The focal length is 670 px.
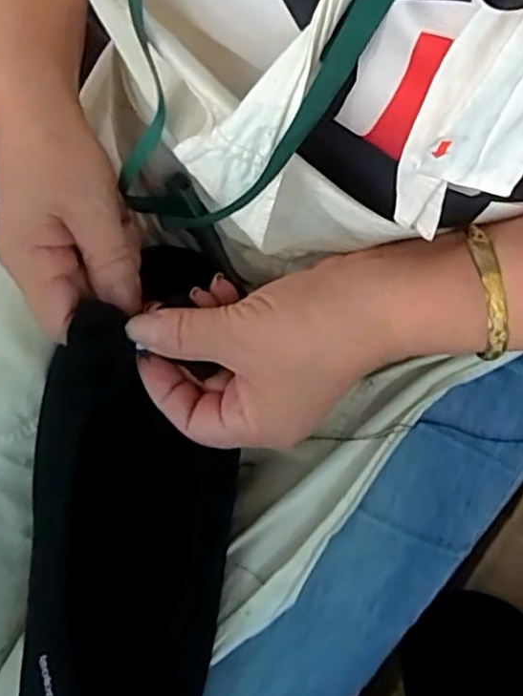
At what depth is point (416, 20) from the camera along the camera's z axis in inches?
6.74

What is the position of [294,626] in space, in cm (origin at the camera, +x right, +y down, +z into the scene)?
(1.6, 13.2, 33.8)

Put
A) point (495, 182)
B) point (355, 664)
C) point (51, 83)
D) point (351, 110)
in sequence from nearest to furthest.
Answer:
point (495, 182)
point (351, 110)
point (51, 83)
point (355, 664)

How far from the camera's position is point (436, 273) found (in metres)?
0.273

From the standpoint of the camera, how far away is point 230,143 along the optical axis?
0.233m

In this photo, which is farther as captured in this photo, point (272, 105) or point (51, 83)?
point (51, 83)

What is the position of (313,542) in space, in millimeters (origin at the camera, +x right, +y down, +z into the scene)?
(25, 93, 337)

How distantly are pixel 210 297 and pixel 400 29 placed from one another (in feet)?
0.570

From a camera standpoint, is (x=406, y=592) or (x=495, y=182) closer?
(x=495, y=182)

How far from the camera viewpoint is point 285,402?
11.30 inches

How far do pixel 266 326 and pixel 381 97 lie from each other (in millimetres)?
112

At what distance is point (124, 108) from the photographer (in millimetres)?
383

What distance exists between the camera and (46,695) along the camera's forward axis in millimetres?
282

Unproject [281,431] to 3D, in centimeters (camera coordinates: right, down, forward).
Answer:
(0.9, 3.5, 29.7)

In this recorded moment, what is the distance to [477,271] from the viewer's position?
0.886 feet

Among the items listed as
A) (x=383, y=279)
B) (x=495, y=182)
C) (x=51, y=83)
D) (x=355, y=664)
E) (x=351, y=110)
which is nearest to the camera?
(x=495, y=182)

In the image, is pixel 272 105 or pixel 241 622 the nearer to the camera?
pixel 272 105

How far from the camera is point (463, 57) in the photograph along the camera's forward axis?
166mm

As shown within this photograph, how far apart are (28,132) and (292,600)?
10.08 inches

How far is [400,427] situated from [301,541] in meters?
0.075

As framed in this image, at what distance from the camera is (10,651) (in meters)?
0.385

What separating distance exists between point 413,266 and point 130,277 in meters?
0.138

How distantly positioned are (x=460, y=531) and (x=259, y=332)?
0.561 feet
